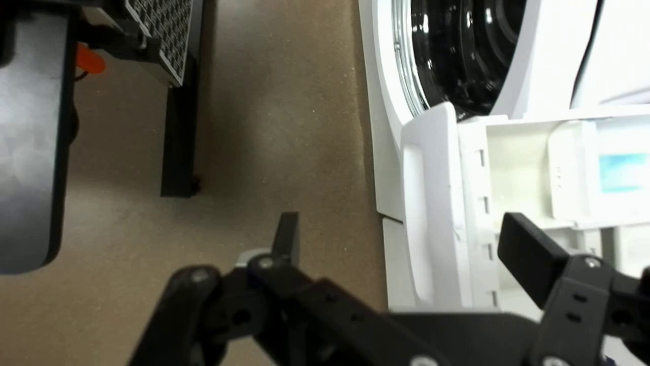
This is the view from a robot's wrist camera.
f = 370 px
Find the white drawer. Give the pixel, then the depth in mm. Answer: (447, 214), 203 millimetres
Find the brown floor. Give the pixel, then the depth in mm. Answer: (285, 131), 961 millimetres
